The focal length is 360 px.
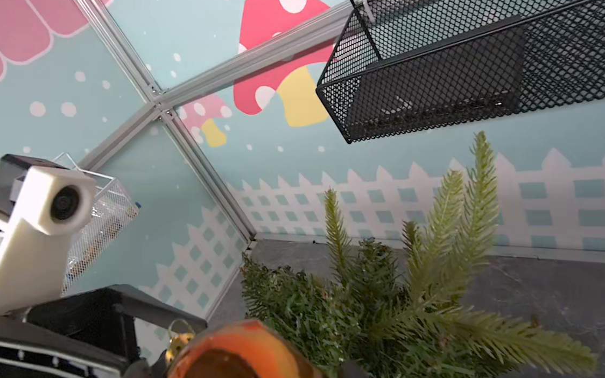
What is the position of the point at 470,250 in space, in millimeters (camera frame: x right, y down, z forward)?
(94, 33, 224)

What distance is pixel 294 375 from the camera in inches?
3.06

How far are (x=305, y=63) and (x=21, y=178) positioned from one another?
0.510 m

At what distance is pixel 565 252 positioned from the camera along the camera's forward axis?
616 millimetres

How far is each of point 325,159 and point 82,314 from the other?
0.589 meters

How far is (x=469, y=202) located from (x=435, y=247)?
0.031 m

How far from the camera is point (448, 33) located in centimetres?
45.9

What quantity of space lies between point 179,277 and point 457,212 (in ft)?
2.554

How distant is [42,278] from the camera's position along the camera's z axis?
18.3 cm

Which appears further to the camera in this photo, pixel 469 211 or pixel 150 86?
pixel 150 86

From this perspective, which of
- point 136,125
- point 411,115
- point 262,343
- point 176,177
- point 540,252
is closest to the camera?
point 262,343

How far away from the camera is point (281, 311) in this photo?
0.237 meters

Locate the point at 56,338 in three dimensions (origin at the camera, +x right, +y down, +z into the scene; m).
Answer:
(-0.113, 0.064, 0.151)

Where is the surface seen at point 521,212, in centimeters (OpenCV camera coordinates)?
(33.3, 3.4, 62.0)

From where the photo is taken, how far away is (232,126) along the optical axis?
80.1cm

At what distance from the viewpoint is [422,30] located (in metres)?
0.467

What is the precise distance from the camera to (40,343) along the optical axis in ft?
0.470

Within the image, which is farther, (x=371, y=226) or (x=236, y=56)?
(x=371, y=226)

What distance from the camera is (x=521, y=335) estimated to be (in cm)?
19.7

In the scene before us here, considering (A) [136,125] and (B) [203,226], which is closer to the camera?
(A) [136,125]

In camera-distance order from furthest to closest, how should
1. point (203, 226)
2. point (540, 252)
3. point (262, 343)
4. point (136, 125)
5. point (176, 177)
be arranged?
point (203, 226), point (176, 177), point (136, 125), point (540, 252), point (262, 343)

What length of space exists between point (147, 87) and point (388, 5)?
58.2 centimetres

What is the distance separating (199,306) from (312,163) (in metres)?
0.465
